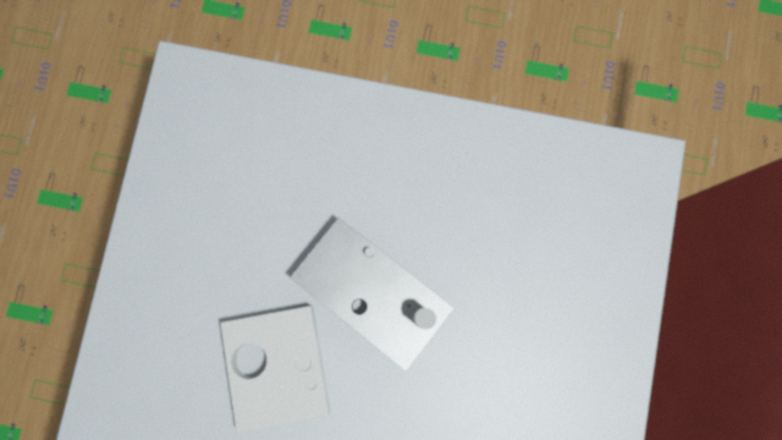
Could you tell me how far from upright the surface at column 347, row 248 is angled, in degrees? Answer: 90°
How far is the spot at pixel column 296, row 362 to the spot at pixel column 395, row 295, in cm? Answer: 14.7 centimeters
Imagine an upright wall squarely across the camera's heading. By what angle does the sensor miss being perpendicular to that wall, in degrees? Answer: 8°
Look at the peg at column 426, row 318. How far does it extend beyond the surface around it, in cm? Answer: 6.8 centimeters
